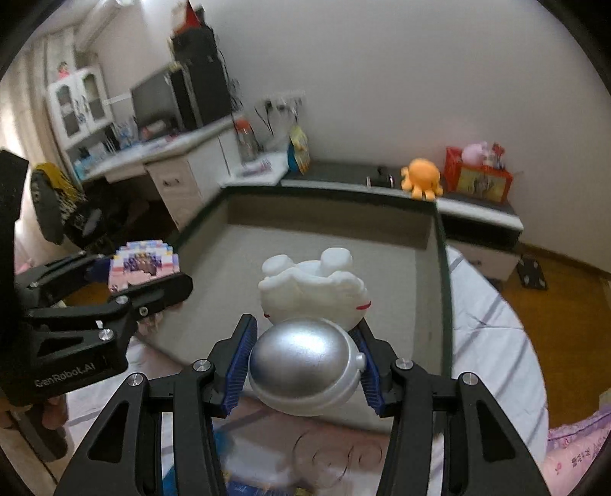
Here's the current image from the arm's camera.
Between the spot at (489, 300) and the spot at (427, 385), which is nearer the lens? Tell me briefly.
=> The spot at (427, 385), by the look of it.
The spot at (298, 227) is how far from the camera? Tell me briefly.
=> The camera is 296 millimetres from the spot at (298, 227).
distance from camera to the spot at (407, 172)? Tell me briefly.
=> 898 millimetres.
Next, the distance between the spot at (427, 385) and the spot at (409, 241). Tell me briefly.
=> It comes to 219 millimetres.
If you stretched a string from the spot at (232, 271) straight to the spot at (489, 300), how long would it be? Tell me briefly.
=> Close to 284 millimetres.
